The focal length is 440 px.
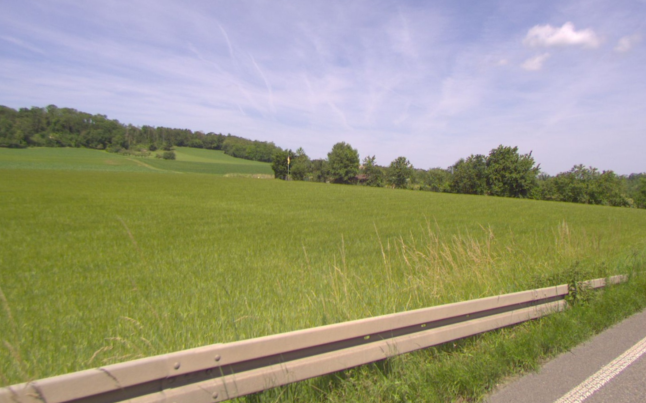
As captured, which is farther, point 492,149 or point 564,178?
point 492,149

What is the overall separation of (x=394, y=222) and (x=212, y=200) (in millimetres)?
15831

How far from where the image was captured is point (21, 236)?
16.3m

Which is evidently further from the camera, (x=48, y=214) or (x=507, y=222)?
(x=507, y=222)

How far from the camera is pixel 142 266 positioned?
1236 centimetres

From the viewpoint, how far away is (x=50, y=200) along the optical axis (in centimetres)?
2841

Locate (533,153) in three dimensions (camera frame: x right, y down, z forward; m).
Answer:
(37.38, -8.20, 77.29)

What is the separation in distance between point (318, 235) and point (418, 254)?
5078 mm

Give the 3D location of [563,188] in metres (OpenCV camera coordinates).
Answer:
(40.40, -2.08, 73.36)

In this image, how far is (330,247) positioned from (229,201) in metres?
19.7

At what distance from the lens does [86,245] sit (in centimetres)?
1498

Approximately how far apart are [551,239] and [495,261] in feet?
26.8

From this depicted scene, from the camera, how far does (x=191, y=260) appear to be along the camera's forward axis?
1342cm

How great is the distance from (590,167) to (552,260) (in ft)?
218

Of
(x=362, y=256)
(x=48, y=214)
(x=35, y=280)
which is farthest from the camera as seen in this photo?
(x=48, y=214)

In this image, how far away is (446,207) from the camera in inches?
1505

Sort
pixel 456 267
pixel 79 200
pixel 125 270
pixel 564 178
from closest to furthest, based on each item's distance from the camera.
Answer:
pixel 125 270, pixel 456 267, pixel 79 200, pixel 564 178

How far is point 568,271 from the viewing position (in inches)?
607

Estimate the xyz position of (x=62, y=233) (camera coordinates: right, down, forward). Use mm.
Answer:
(-10235, 1204, 17382)

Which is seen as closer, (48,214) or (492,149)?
(48,214)

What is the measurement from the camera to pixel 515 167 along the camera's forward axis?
7407 cm

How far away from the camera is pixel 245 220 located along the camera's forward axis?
23.5 m

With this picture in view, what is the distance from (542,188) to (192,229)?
71128 millimetres
